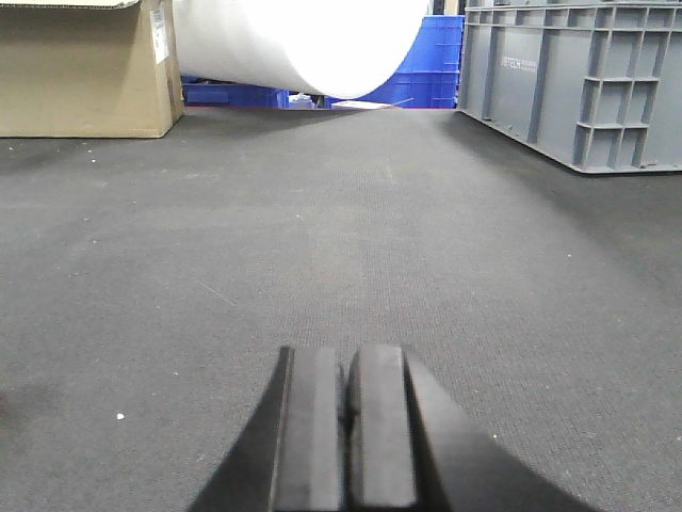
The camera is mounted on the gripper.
The camera sees the grey crate located at (575, 79) at a depth of 77.0 centimetres.
The distance from the spot at (489, 156) to the grey crate located at (575, 79) is 17.4 centimetres.
The depth of the spot at (410, 414) is 8.7 centimetres.
Of the spot at (626, 92) and the spot at (279, 27), the one farther from the camera is the spot at (279, 27).
For the spot at (58, 281) versus the spot at (489, 156), the deeper object is the spot at (489, 156).
The camera sees the spot at (70, 420) at a depth of 31.8 centimetres.
Along the camera's viewing axis, the spot at (210, 124) is 113.1 centimetres out.
